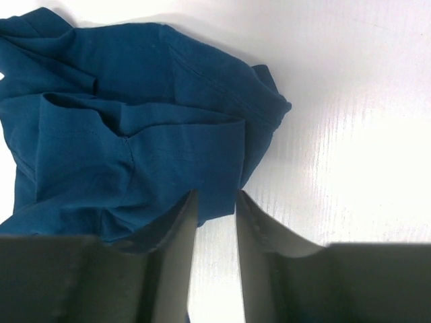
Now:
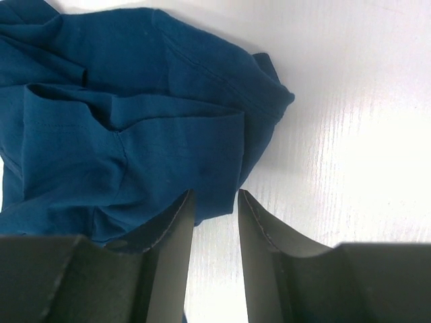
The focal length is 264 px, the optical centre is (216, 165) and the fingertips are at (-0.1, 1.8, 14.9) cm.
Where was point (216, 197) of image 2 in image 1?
[218, 199]
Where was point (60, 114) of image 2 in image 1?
[73, 121]
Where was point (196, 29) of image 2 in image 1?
[200, 43]
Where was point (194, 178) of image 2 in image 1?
[197, 181]
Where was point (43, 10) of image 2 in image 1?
[58, 24]
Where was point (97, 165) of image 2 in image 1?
[106, 169]
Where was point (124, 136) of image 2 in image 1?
[133, 141]
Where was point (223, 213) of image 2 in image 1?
[225, 214]
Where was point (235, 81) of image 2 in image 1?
[236, 91]
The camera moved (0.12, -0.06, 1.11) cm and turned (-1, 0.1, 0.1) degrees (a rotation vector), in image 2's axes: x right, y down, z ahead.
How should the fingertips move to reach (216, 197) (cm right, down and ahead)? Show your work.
Match in image 1: (218, 199)
Lens distortion: small
Without the rotation = (218, 199) rotated by (1, -0.1, -0.1) degrees = (218, 194)
Disparity in y = 194 - 197 = -3 px, too small to triangulate
Estimated depth ≈ 15.6 cm
Right of the camera = (x - centre x) * depth / focal length = (216 - 216) * 15.6 / 264 = 0.0 cm
Down from the camera = (y - centre y) * depth / focal length = (197 - 165) * 15.6 / 264 = 1.9 cm
Offset = (right, down, depth) - fingertips = (0.0, 1.9, 15.6) - (-0.1, 1.8, 14.9) = (0.1, 0.1, 0.7) cm
Between the fingers? yes
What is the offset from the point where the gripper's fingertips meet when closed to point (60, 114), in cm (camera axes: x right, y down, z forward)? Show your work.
Match in image 1: (73, 121)
Lens distortion: small
Without the rotation = (73, 121) rotated by (1, -0.1, -0.1) degrees = (72, 116)
Disparity in x = 72 - 60 = 12 px
Pixels from centre = 72 - 216 = -144 px
Depth = (focal length * move right - pixels from centre * move ahead) / disparity = (264 * 0.12 - (-144) * 1.11) / 12 = (31.68 - (-159.84)) / 12 = 191.52 / 12 = 16.0 cm
Right of the camera = (x - centre x) * depth / focal length = (60 - 216) * 16.0 / 264 = -9.5 cm
Down from the camera = (y - centre y) * depth / focal length = (114 - 165) * 16.0 / 264 = -3.1 cm
Offset = (right, down, depth) - fingertips = (-9.5, -3.1, 16.0) - (-0.1, 1.8, 14.9) = (-9.4, -4.9, 1.1) cm
Between the fingers? no
